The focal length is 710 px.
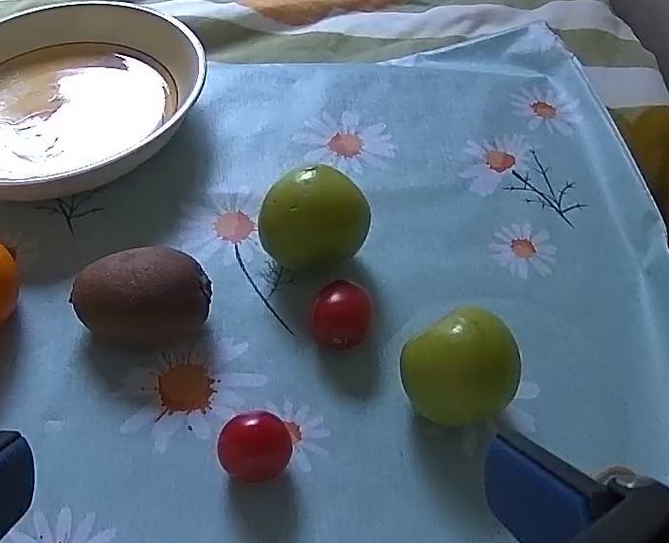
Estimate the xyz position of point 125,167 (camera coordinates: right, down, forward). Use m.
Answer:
(-0.114, -0.058, 0.375)

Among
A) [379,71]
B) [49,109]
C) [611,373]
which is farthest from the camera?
[379,71]

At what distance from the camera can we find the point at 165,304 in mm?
316

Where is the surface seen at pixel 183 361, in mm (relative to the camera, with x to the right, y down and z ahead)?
(-71, 43, 328)

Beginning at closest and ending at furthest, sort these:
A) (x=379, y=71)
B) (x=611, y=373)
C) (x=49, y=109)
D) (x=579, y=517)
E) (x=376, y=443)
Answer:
(x=579, y=517), (x=376, y=443), (x=611, y=373), (x=49, y=109), (x=379, y=71)

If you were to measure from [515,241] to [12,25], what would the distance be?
378 millimetres

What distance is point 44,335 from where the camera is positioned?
1.079 ft

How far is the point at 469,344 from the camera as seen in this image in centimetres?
29.5

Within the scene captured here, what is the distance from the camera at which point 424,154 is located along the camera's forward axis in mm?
437

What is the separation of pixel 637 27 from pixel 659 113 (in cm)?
49.1

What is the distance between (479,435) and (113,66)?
0.34 meters

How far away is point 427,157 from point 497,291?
0.11 metres

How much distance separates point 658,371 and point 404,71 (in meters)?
0.28

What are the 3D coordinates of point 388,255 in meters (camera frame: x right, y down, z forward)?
(0.030, -0.009, 0.382)

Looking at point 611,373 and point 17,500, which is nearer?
point 17,500

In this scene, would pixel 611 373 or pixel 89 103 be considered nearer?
pixel 611 373

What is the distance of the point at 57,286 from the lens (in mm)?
349

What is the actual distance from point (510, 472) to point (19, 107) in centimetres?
41.7

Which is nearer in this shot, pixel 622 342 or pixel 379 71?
pixel 622 342

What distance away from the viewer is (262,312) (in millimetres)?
351

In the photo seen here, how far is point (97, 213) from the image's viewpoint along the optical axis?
1.259 ft

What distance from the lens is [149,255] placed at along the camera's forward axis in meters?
0.33

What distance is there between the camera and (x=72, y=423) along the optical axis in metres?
0.30
